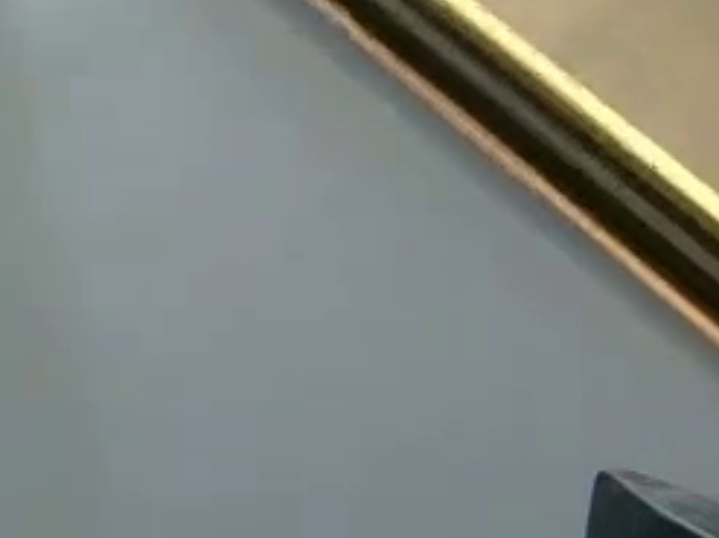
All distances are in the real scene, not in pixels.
Operator: Determine the distance from the point at (275, 484) to the point at (298, 362). A rough figure will do.
Robot: 5 centimeters
Operator: Straight-line distance, the point at (59, 77) to the point at (563, 300)? A rough figure will do.
Robot: 21 centimeters
Operator: Report the depth value at the point at (59, 77). A rough figure will do.
Robot: 37 centimeters
Operator: Could you tell me how far apart the point at (33, 356) and the point at (30, 269) really are? A rough figure will do.
Robot: 3 centimeters
Operator: Depth of the point at (298, 362) from the viewer? A rough figure will do.
Robot: 34 centimeters
Operator: distance from camera to the point at (30, 269)? A rough figure will do.
Robot: 33 centimeters
Operator: I want to know how far the point at (563, 300) is from the camera. A rough figure will do.
Robot: 36 centimeters
Operator: Compute the depth of the point at (275, 484) in camera coordinates. A rough figure will do.
Robot: 32 centimeters
